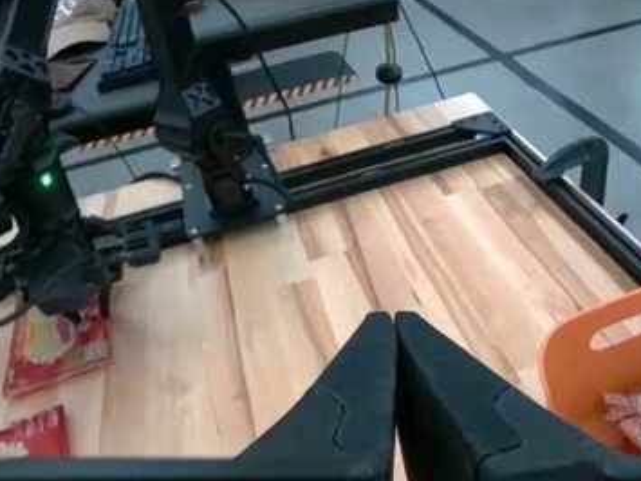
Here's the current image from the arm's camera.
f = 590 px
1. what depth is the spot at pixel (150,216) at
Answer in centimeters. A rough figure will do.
77 cm
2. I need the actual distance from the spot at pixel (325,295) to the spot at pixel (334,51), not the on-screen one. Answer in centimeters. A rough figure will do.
285 cm
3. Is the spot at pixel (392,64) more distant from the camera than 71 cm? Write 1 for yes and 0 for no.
1
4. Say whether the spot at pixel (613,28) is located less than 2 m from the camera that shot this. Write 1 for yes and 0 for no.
0
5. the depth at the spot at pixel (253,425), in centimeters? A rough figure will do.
52 cm
